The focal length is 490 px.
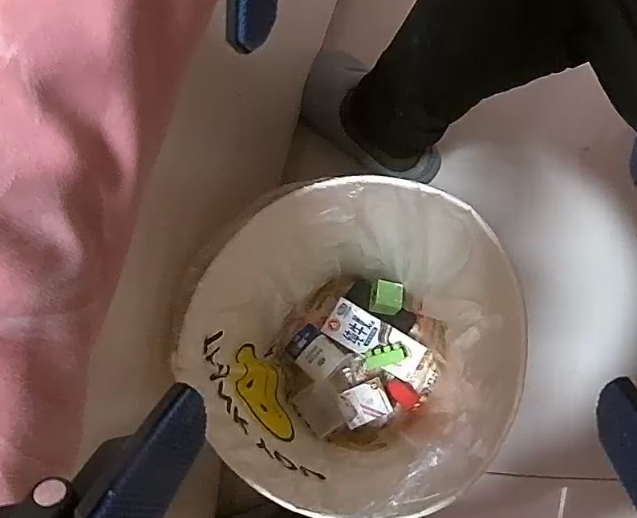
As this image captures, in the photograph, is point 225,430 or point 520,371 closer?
point 520,371

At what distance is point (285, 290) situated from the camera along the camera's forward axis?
0.47m

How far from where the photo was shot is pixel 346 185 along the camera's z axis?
0.35 metres

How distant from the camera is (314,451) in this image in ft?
1.47

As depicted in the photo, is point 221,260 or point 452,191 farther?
point 452,191

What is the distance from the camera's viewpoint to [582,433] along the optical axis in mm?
548

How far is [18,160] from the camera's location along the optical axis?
11.5 centimetres

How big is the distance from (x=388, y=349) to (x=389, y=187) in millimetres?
251

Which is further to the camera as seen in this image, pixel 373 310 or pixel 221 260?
pixel 373 310

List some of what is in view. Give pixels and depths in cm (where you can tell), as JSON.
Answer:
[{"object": "round white bin", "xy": [232, 296], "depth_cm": 38.4}, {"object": "small green block", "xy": [388, 295], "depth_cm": 54.1}, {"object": "clear plastic liner", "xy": [440, 455]}, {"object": "red scrap", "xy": [403, 392], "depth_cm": 54.4}, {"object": "blue-and-white milk carton", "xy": [355, 332], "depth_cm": 55.5}]

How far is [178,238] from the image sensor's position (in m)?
0.34

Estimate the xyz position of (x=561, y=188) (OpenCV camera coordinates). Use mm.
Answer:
(343, -102, 632)

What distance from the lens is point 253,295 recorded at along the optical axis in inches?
16.54

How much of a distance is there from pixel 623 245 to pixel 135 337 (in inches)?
24.93

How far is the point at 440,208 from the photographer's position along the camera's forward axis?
0.35 metres

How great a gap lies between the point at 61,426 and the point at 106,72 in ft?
0.35

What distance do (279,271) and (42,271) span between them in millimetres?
315

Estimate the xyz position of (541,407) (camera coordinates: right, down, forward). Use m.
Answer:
(0.280, 0.194, 0.563)
